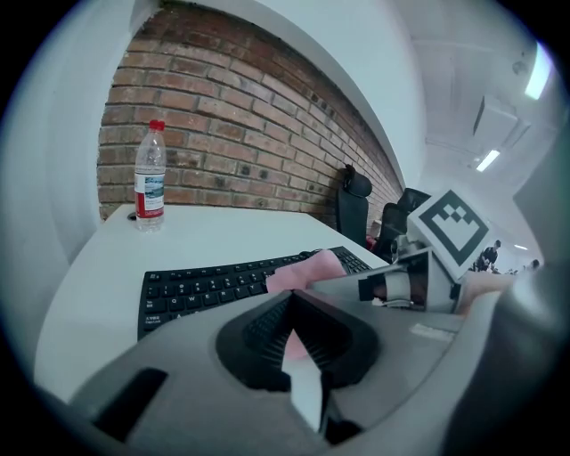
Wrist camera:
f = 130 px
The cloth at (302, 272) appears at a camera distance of 164 millimeters.
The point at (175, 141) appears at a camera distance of 289 millimeters.
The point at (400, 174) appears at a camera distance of 1278 millimeters.
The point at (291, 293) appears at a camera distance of 102 millimeters.
